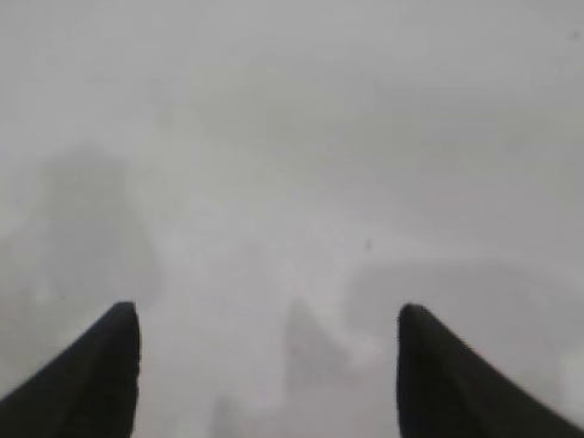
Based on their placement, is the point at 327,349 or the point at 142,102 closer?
the point at 327,349

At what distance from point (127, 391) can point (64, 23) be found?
313mm

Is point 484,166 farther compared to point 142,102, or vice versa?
point 142,102

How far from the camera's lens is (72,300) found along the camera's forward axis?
0.329 meters

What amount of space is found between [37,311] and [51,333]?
0.048 feet

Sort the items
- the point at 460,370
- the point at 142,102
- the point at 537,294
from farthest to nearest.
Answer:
1. the point at 142,102
2. the point at 537,294
3. the point at 460,370

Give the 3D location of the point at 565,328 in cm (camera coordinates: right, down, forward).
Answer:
(11.3, 4.5, 26.5)

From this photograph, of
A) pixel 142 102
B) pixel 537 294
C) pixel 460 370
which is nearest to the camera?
pixel 460 370

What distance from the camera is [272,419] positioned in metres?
0.286

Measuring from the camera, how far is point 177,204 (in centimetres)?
32.8

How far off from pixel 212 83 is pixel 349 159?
0.305 feet

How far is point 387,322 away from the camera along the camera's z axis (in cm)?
28.4

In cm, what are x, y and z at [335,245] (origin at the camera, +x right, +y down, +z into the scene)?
(2.1, 1.3, 30.0)

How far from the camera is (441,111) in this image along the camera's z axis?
30.3cm

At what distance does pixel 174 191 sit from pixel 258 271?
0.220 ft

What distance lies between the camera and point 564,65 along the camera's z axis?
0.962 ft

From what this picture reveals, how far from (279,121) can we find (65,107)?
134 mm

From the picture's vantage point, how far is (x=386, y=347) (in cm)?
28.2

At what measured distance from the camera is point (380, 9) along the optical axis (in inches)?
12.84

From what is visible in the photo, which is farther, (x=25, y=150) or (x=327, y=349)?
(x=25, y=150)

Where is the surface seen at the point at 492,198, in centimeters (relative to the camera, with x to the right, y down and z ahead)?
(9.1, -1.0, 28.7)

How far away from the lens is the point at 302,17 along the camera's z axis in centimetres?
33.7

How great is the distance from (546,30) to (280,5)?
0.139m
